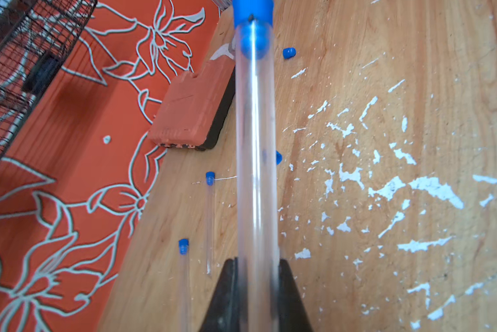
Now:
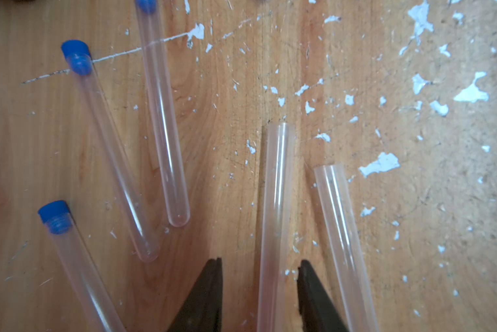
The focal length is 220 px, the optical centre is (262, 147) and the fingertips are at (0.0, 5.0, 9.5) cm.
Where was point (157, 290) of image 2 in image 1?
[206, 296]
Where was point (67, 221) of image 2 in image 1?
[186, 249]
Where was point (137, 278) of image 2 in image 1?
[201, 287]
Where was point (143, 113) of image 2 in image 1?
[225, 206]
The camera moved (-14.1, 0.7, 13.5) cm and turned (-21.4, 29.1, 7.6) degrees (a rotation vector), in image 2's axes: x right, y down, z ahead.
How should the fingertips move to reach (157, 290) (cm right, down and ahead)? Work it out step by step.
Match in image 1: (206, 296)
Lens distortion: small, but non-square pixels can throw off triangulation
Depth ≈ 15.2 cm
Right of the camera ≈ -7.3 cm
Down from the camera ≈ 9.3 cm
From the fingertips = (right, down, depth) - fingertips = (-7.3, 9.3, 15.2) - (0.0, 5.0, 9.5) = (-7.3, 4.3, 5.7) cm
Between the fingers? no
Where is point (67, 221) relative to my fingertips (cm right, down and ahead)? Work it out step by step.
Match in image 1: (186, 249)
Lens distortion: small, but non-square pixels can throw off triangulation
Depth ≈ 16.7 cm
Right of the camera ≈ -14.9 cm
Down from the camera ≈ 5.3 cm
From the fingertips = (right, down, depth) - fingertips = (-14.9, 5.3, 16.7) - (0.0, 5.0, 9.5) = (-14.9, 0.3, 7.2) cm
Between the fingers? no
